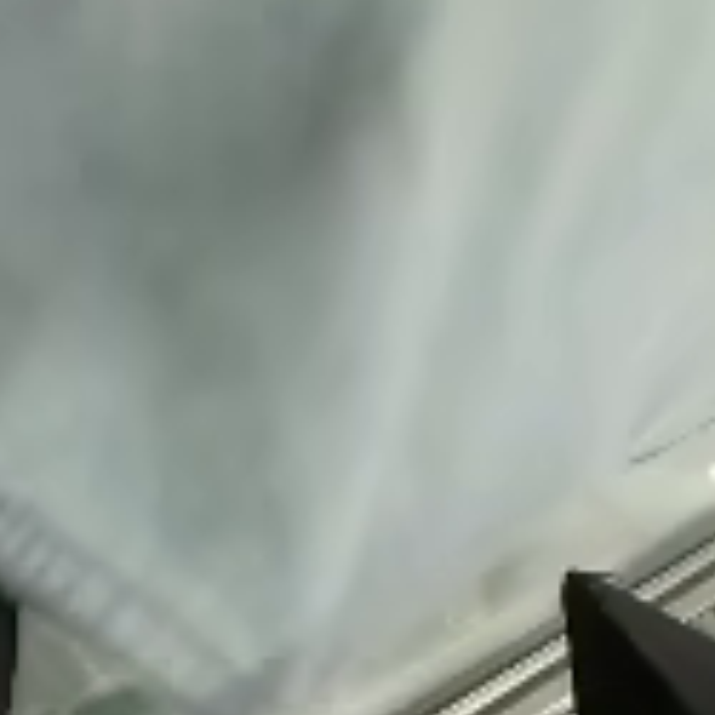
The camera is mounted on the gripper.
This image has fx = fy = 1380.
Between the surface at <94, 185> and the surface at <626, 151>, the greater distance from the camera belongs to the surface at <626, 151>.
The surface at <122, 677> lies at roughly 21 centimeters from the camera.
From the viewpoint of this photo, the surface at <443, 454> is 24 centimeters away.
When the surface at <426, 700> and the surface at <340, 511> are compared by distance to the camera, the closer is the surface at <340, 511>.
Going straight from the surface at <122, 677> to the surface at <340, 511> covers 4 centimeters.
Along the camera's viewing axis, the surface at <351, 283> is 19 centimeters out.
